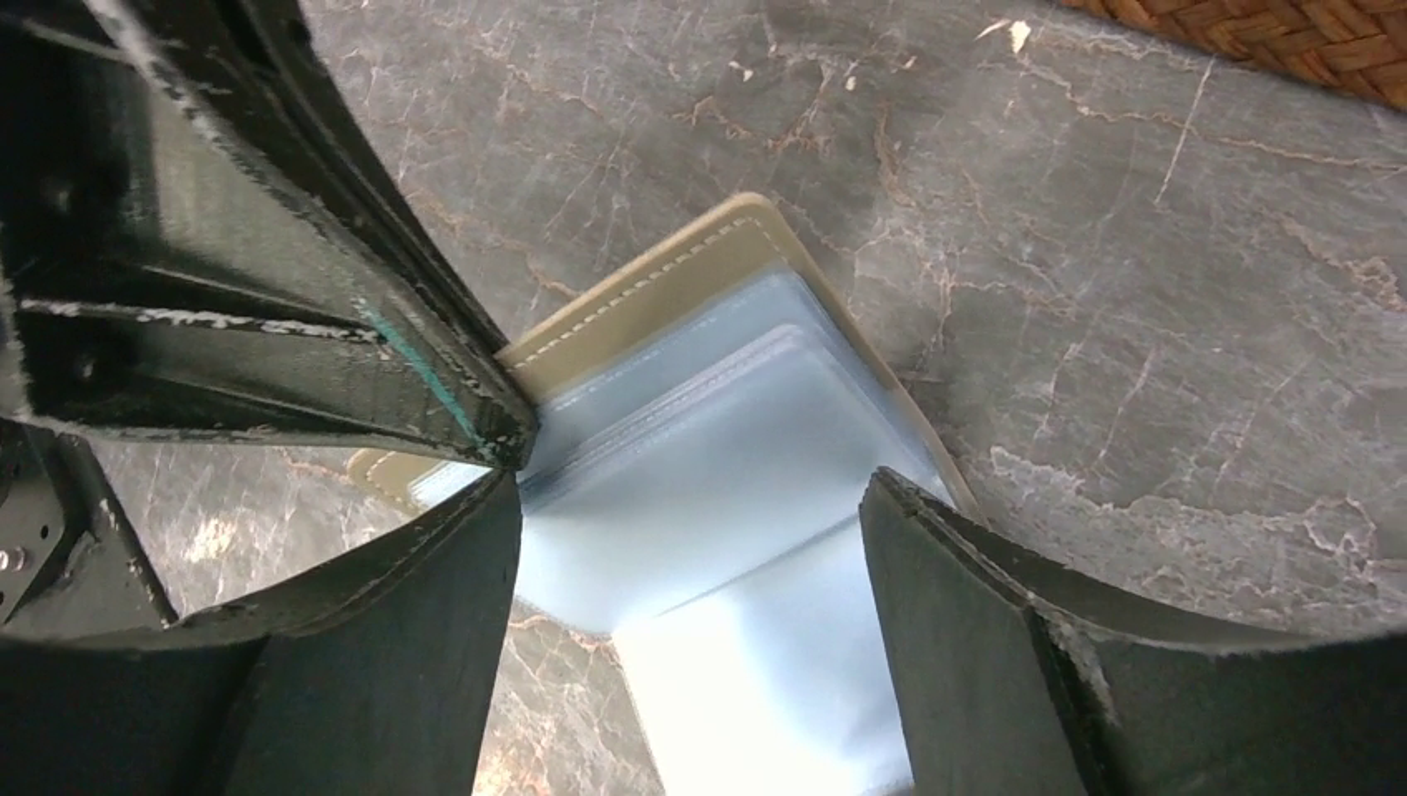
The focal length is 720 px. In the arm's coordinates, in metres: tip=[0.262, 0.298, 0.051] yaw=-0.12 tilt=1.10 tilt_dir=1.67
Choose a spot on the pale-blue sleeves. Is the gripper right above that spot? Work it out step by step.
Pale-blue sleeves: at (729, 481)
Going straight down, the gripper lands at: (692, 480)
Offset right in the picture ≈ 0.008 m
Offset up in the picture ≈ -0.001 m
Picture right, in the arm's axes = (cos(yaw), sin(yaw)) = (cos(-0.12), sin(-0.12)) = (0.993, -0.120)
Picture up, in the arm's axes = (-sin(yaw), cos(yaw)) = (0.120, 0.993)
Move = offset right × picture right + offset up × picture up = 0.008 × (0.993, -0.120) + (-0.001) × (0.120, 0.993) = (0.008, -0.002) m
New position = tip + move = (0.262, 0.298) + (0.008, -0.002) = (0.270, 0.296) m
Distance to move = √(0.008² + (-0.002)²) = 0.008 m
Lined up (within 0.02 m)? 0.008 < 0.02, so yes
